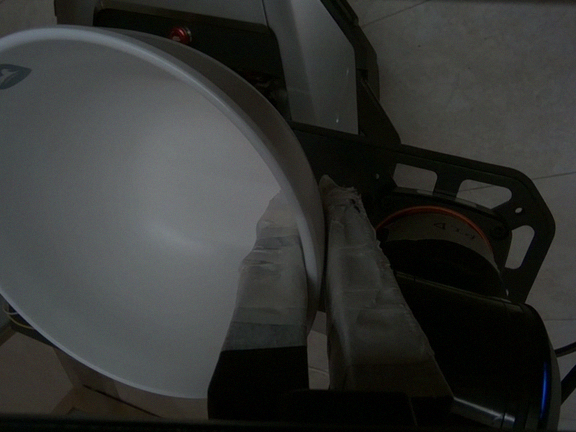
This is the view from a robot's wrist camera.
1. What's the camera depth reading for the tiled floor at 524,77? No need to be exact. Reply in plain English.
The distance from the camera to the tiled floor at 524,77 is 0.59 m.
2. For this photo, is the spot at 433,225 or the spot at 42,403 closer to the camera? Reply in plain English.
Depth-wise, of the spot at 433,225 and the spot at 42,403, the nearer is the spot at 433,225.
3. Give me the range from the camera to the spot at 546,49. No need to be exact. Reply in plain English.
In camera coordinates, the spot at 546,49 has a depth of 0.56 m.
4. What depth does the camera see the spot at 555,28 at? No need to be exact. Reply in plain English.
The depth of the spot at 555,28 is 0.55 m.
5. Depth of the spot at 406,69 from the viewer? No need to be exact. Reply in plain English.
Seen from the camera, the spot at 406,69 lies at a depth of 0.64 m.
